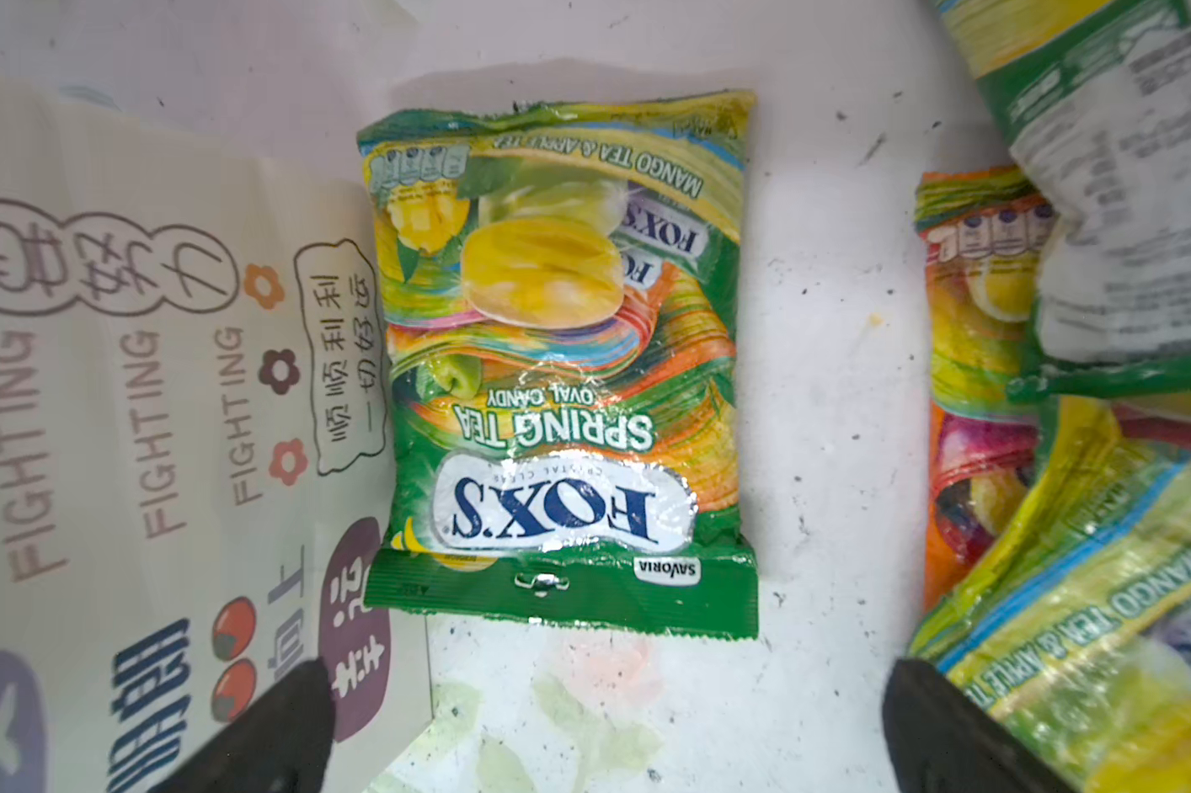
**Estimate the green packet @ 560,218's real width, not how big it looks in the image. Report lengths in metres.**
Looks like 0.114 metres.

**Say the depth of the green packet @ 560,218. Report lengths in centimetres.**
I'd estimate 17.1 centimetres.

